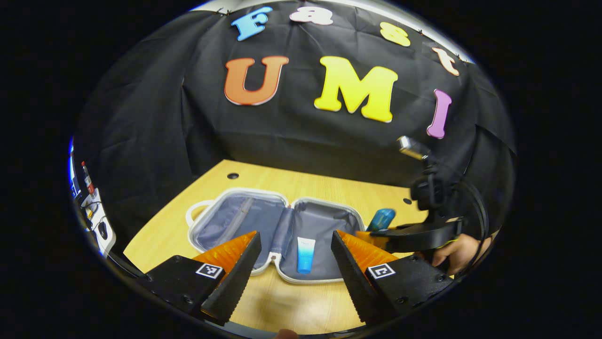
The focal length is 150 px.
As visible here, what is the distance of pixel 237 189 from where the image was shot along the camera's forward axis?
416 mm

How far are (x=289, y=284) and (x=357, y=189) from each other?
524 millimetres

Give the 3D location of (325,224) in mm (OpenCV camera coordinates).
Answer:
(75, 181, 419)

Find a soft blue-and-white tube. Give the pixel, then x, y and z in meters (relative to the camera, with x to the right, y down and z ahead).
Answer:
(305, 254), at (0.013, 0.229, 0.311)

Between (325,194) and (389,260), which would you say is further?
(325,194)

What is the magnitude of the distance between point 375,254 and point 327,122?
557mm

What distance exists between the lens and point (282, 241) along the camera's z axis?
29.3 cm

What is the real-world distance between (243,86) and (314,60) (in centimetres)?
33.3

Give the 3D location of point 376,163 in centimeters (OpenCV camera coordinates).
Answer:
(34.9, -4.2, 62.5)

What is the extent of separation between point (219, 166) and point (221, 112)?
11.89 inches

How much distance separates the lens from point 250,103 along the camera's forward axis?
1.849 feet

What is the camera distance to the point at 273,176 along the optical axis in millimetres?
648

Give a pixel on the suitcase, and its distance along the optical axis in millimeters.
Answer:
(277, 226), 339 millimeters

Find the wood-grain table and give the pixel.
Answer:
(291, 301)

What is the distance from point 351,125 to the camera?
1.808 ft

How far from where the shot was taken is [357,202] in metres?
0.555

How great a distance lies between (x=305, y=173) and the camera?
70.8 centimetres

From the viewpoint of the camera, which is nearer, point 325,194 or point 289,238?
point 289,238

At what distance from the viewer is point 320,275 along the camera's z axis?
264 millimetres

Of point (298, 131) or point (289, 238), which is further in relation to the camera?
point (298, 131)
